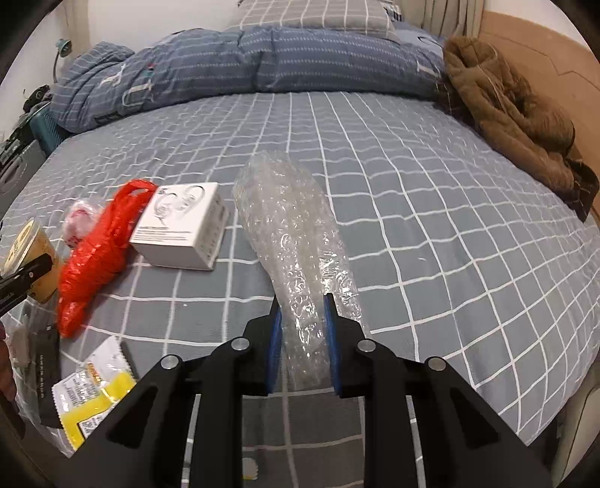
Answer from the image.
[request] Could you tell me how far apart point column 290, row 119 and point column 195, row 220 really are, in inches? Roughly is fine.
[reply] Going straight from point column 290, row 119 to point column 195, row 220 covers 14 inches.
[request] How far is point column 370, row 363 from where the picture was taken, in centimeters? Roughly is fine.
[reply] The estimated depth of point column 370, row 363 from the camera is 7 centimeters.
